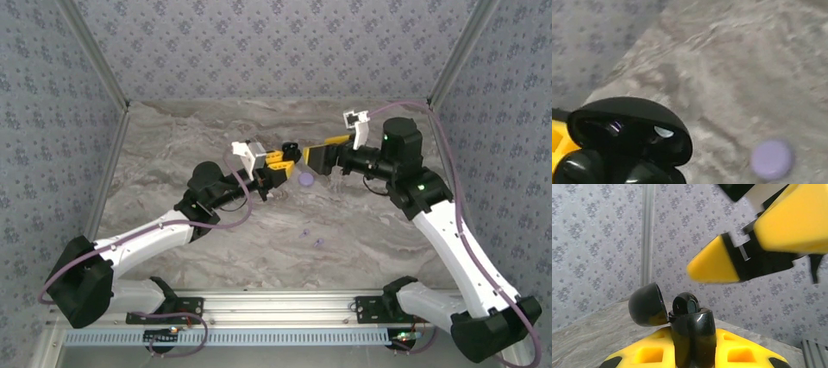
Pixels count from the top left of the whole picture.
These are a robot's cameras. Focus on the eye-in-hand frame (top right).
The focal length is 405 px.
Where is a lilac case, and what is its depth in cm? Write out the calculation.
Position in the image: (773, 158)
Opposite edges: (751, 160), (793, 160)
Apparent size = 793 − 751 = 42 px
Physical size ≈ 4.9 cm
Depth = focal length × physical size / apparent size = 405 × 4.9 / 42 = 47.3 cm
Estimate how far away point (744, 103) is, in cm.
56.8
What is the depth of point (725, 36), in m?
0.685
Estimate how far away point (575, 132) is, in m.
0.151
